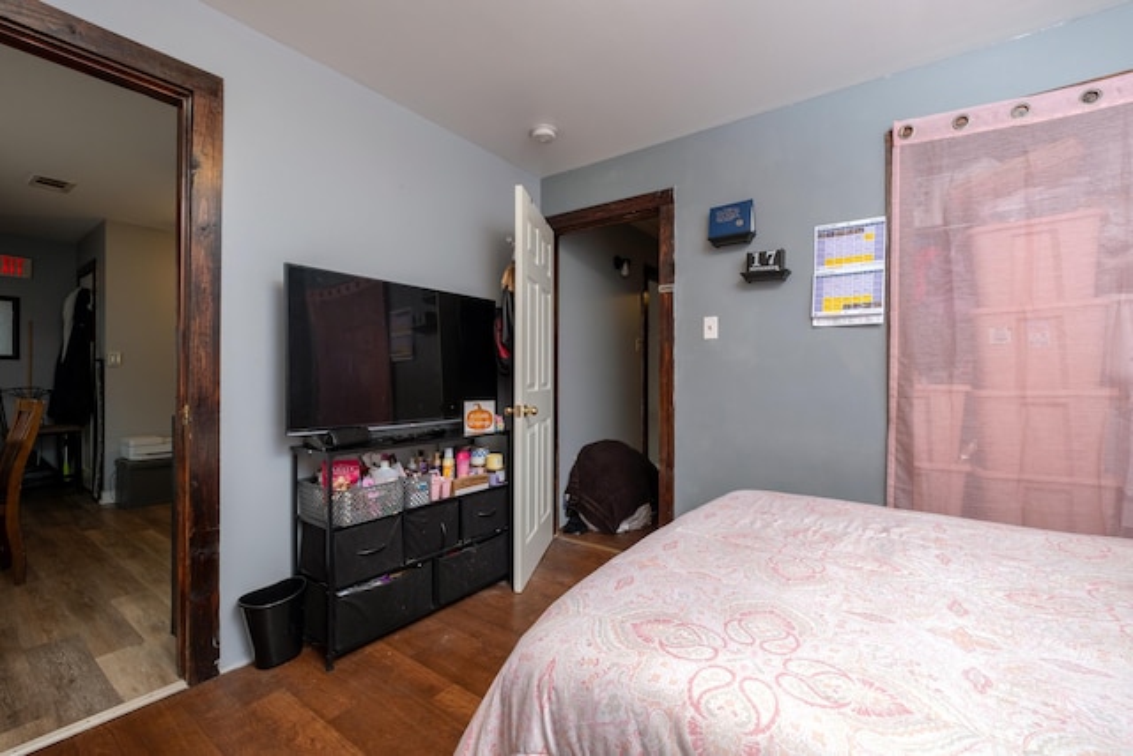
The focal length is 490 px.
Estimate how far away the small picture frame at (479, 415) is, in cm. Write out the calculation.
Endpoints: (479, 399), (479, 435)
Actual size ~ 18.2 cm
Size in pixels = 435 - 399 = 36 px
Depth = focal length * actual size / size in pixels = 490 * 18.2 / 36 = 247.7 cm
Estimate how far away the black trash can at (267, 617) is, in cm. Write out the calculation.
Endpoints: (271, 584), (271, 668)
Actual size ~ 31.2 cm
Size in pixels = 668 - 584 = 84 px
Depth = focal length * actual size / size in pixels = 490 * 31.2 / 84 = 182.0 cm
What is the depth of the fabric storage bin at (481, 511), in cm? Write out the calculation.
Endpoints: (485, 490), (485, 538)
Actual size ~ 24.2 cm
Size in pixels = 538 - 490 = 48 px
Depth = focal length * actual size / size in pixels = 490 * 24.2 / 48 = 247.0 cm
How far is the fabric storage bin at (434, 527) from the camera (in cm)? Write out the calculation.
Endpoints: (457, 500), (405, 560)
Actual size ~ 35.4 cm
Size in pixels = sqrt((457 - 405)**2 + (560 - 500)**2) = 79 px
Depth = focal length * actual size / size in pixels = 490 * 35.4 / 79 = 219.6 cm
